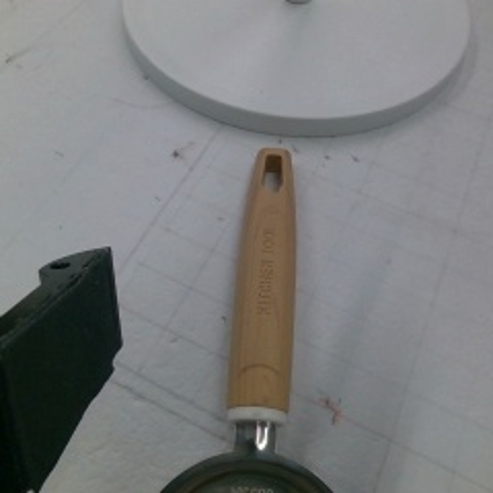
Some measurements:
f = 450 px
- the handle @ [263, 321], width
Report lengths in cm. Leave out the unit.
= 2.2
